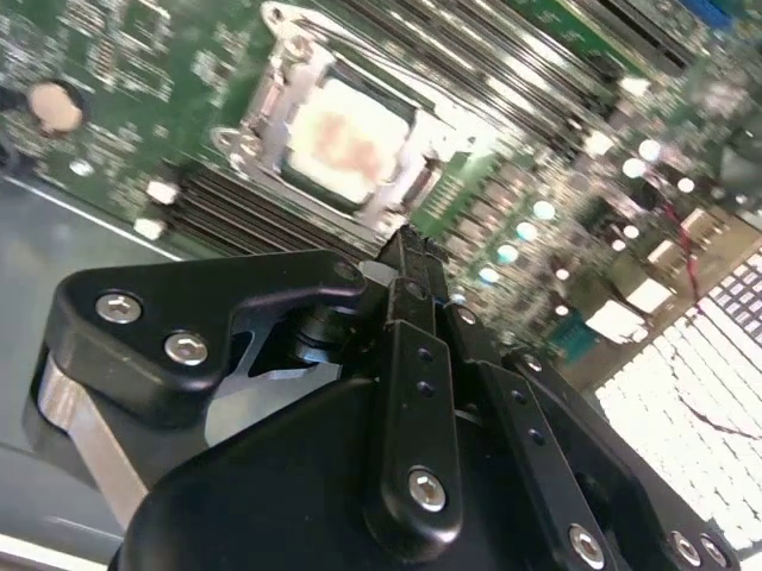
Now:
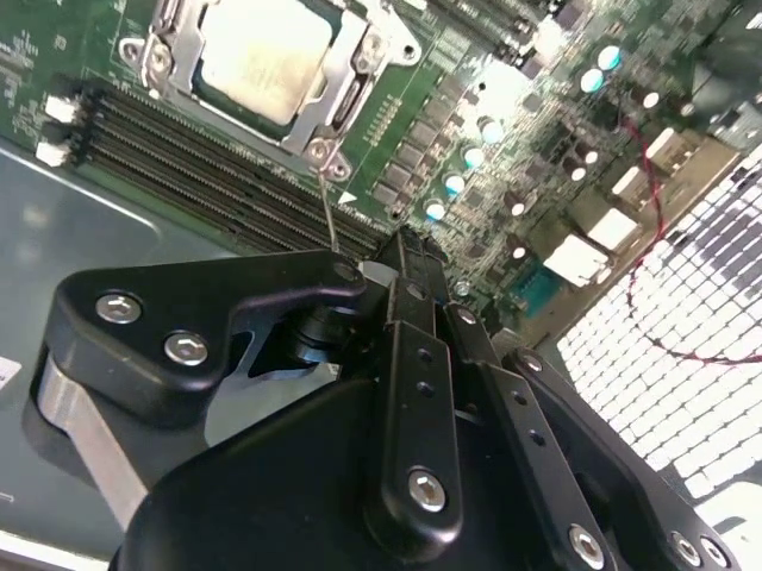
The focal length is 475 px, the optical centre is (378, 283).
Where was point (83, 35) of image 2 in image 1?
[182, 125]
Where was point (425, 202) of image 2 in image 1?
[478, 265]
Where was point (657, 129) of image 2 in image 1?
[690, 206]
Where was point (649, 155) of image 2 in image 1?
[682, 229]
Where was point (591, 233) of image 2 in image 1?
[629, 298]
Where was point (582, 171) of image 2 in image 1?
[622, 243]
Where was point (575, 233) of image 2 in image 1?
[614, 297]
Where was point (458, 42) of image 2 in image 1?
[516, 133]
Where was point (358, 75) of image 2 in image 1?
[428, 162]
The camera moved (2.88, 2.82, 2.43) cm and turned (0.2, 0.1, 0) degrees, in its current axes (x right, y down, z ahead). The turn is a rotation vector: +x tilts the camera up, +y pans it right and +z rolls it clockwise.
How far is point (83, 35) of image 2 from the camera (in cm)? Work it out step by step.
In image 1: (182, 125)
Lens distortion: small
Corrected for the turn = (182, 125) rotated by (-0.2, -0.1, 0) degrees = (181, 127)
Disparity in x = 181 - 83 = 98 px
Pixels from centre = 181 - 378 = -197 px
Depth = (focal length × move right - pixels from centre × move ahead) / disparity = (475 × 2.88 - (-197) × 2.43) / 98 = (1368 - (-478.71)) / 98 = 1846.71 / 98 = 18.8 cm
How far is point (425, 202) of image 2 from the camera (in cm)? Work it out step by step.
In image 1: (478, 265)
Lens distortion: small
Corrected for the turn = (478, 265) rotated by (-0.2, -0.1, 0) degrees = (477, 267)
Disparity in y = 267 - 202 = 65 px
Pixels from centre = 267 - 283 = -16 px
Depth = (focal length × move down - pixels from centre × move ahead) / disparity = (475 × 2.82 - (-16) × 2.43) / 65 = (1339.5 - (-38.88)) / 65 = 1378.38 / 65 = 21.2 cm
